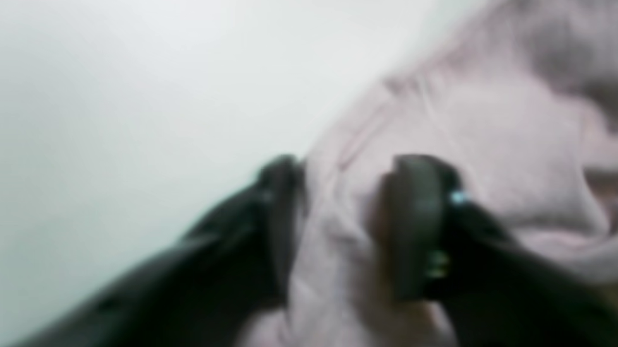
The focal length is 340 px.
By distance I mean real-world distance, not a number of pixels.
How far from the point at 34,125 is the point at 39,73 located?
13 mm

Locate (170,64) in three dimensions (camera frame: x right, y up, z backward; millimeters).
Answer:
(-37, 29, -100)

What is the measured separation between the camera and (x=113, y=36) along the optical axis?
96 mm

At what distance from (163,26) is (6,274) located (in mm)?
72

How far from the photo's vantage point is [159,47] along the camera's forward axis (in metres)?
0.099

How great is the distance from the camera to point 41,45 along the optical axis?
0.299 ft

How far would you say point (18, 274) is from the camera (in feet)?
0.288

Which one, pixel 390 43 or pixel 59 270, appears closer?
pixel 59 270

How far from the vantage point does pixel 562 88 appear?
0.448 feet

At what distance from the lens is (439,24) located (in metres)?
0.129

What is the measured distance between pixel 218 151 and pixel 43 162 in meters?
0.040

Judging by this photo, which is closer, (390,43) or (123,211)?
(123,211)

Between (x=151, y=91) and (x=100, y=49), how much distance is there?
14 millimetres

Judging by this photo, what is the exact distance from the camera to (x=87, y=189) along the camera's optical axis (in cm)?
9.3

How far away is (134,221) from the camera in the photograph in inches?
3.76

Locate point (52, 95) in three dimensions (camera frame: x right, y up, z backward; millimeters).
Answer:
(-61, 18, -91)

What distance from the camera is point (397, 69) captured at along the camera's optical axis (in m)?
0.122

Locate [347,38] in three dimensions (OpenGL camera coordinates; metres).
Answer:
(0.013, 0.045, -0.118)

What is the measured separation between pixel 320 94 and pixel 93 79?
0.199ft
